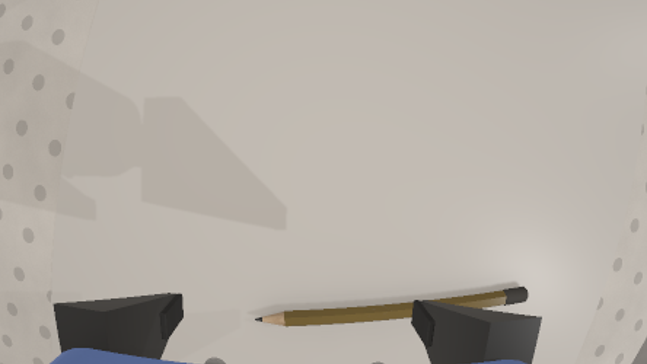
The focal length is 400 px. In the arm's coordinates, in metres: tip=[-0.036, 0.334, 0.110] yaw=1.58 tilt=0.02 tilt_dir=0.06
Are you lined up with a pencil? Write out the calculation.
Pencil: at (389, 309)
Going straight down, the gripper lands at: (298, 266)
Offset right in the picture ≈ 0.047 m
Offset up in the picture ≈ -0.019 m
Picture right, in the arm's axes = (cos(yaw), sin(yaw)) = (cos(1.58), sin(1.58)) = (-0.009, 1.000)
Picture up, in the arm's axes = (-sin(yaw), cos(yaw)) = (-1.000, -0.009)
Move = offset right × picture right + offset up × picture up = 0.047 × (-0.009, 1.000) + (-0.019) × (-1.000, -0.009) = (0.019, 0.047) m
New position = tip + move = (-0.036, 0.334) + (0.019, 0.047) = (-0.017, 0.381) m
Distance to move = √(0.019² + 0.047²) = 0.051 m
Lined up (within 0.02 m)? 0.051 ≥ 0.02, so no
